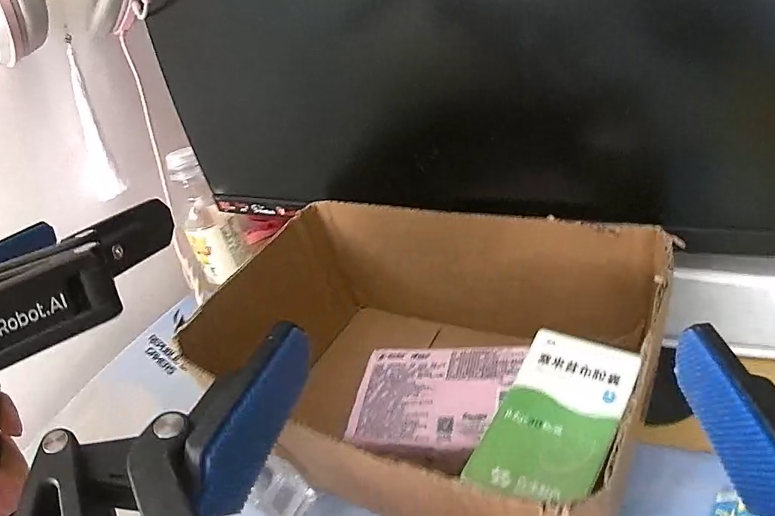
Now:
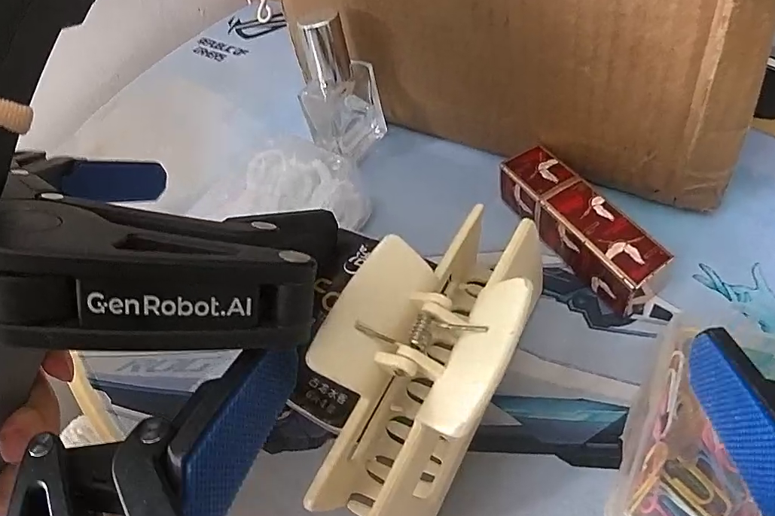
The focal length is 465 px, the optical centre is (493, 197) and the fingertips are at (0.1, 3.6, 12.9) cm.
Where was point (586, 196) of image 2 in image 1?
out of view
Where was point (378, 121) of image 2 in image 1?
[308, 489]
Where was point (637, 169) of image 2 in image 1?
out of view
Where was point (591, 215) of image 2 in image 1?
out of view
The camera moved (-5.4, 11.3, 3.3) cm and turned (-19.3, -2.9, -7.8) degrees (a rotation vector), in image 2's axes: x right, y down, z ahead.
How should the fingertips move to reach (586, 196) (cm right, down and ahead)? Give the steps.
Match in image 1: out of view, so can't triangulate
Depth by eye ≈ 17.0 cm
Right of the camera = (x - centre x) · depth / focal length = (586 - 493) · 17.0 / 465 = 3.4 cm
Down from the camera = (y - centre y) · depth / focal length = (196 - 197) · 17.0 / 465 = 0.0 cm
From the fingertips = (right, down, depth) - fingertips = (3.4, 0.0, 17.0) - (0.1, 3.6, 12.9) = (3.3, -3.6, 4.1) cm
Between the fingers? no
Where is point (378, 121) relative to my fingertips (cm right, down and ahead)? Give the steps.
Match in image 1: (308, 489)
Lens distortion: too large to triangulate
Depth by eye ≈ 22.3 cm
Right of the camera ≈ -5.7 cm
Down from the camera ≈ -3.7 cm
From the fingertips = (right, down, depth) - fingertips = (-5.7, -3.7, 22.3) - (0.1, 3.6, 12.9) = (-5.8, -7.3, 9.4) cm
Between the fingers? no
